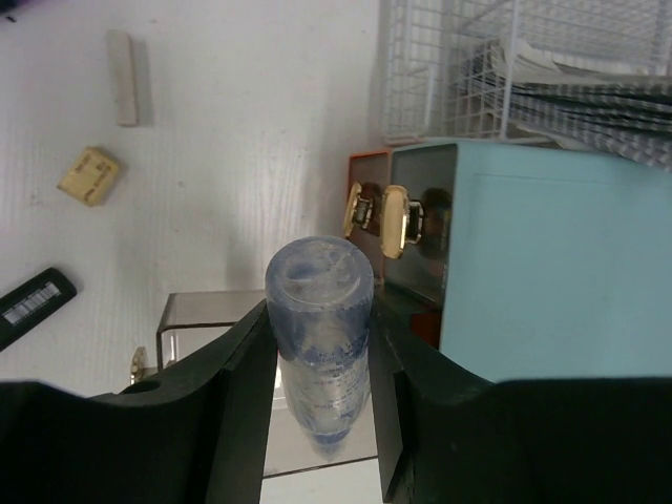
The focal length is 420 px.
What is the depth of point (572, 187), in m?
0.21
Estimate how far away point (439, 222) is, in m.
0.20
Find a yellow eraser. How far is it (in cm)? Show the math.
Position in the image: (91, 175)
Edges: (75, 197), (104, 156)
Apparent size = sqrt((104 - 75)**2 + (197 - 156)**2) = 50 px
True size ~ 3.1 cm
Depth = focal length * true size / apparent size = 420 * 3.1 / 50 = 26.0 cm
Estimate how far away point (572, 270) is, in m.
0.23
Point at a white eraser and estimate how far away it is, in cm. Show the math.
Position in the image: (120, 49)
Edges: (117, 31), (126, 125)
Apparent size = sqrt((126 - 117)**2 + (125 - 31)**2) = 94 px
True size ~ 5.6 cm
Depth = focal length * true size / apparent size = 420 * 5.6 / 94 = 25.0 cm
